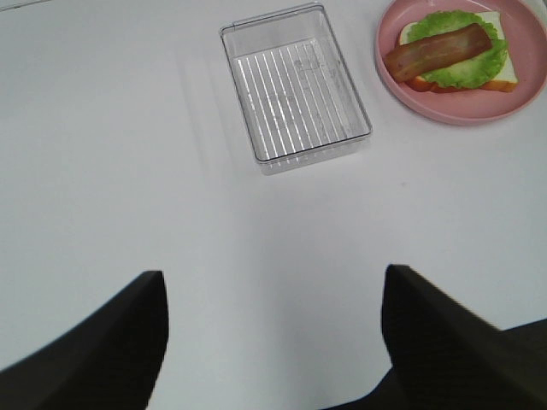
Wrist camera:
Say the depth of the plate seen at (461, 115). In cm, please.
50.7 centimeters
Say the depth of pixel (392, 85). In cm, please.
50.7 centimeters
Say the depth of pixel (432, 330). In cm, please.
8.9 centimeters
